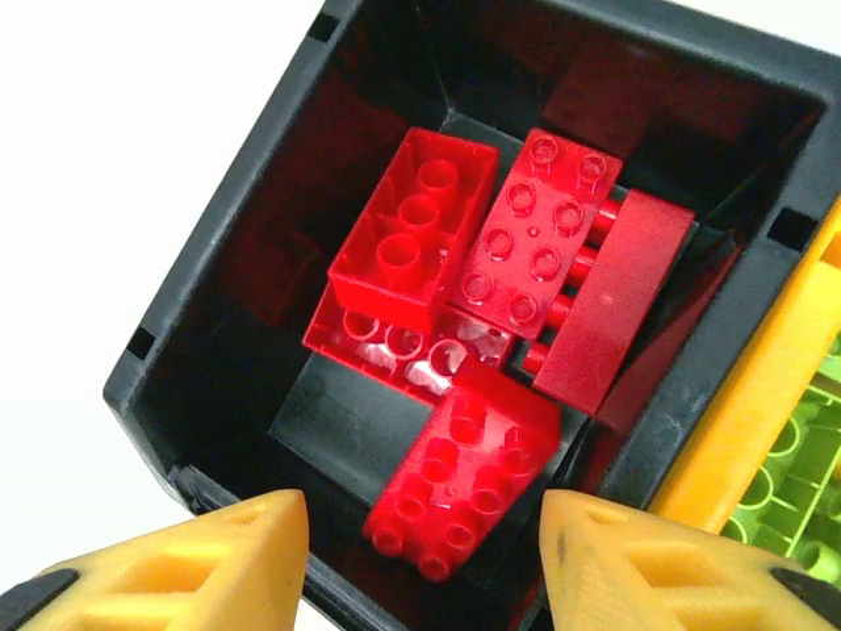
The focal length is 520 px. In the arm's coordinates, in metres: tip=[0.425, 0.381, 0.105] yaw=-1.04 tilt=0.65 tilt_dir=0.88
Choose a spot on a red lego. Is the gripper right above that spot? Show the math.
Red lego: pixel (489, 439)
Spot straight below the gripper: (468, 477)
Offset right in the picture ~ 0.006 m
Offset up in the picture ~ 0.010 m
Picture right, in the arm's axes = (cos(yaw), sin(yaw)) = (cos(-1.04), sin(-1.04)) = (0.506, -0.862)
Picture up, in the arm's axes = (-sin(yaw), cos(yaw)) = (0.862, 0.506)
Move = offset right * picture right + offset up * picture up = 0.006 * (0.506, -0.862) + 0.010 * (0.862, 0.506) = (0.012, 0.000) m
Target = tip + move = (0.425, 0.381) + (0.012, 0.000) = (0.437, 0.381) m
Distance to move = sqrt(0.012**2 + 0.000**2) = 0.012 m
Lined up (within 0.02 m)? 0.012 < 0.02, so yes
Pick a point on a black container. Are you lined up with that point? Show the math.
Black container: pixel (719, 115)
Spot straight below the gripper: (468, 477)
Offset right in the picture ~ 0.062 m
Offset up in the picture ~ 0.083 m
Picture right, in the arm's axes = (cos(yaw), sin(yaw)) = (cos(-1.04), sin(-1.04)) = (0.506, -0.862)
Picture up, in the arm's axes = (-sin(yaw), cos(yaw)) = (0.862, 0.506)
Move = offset right * picture right + offset up * picture up = 0.062 * (0.506, -0.862) + 0.083 * (0.862, 0.506) = (0.103, -0.011) m
Target = tip + move = (0.425, 0.381) + (0.103, -0.011) = (0.528, 0.370) m
Distance to move = sqrt(0.103**2 + (-0.011)**2) = 0.104 m
Lined up (within 0.02 m)? 0.104 >= 0.02, so no
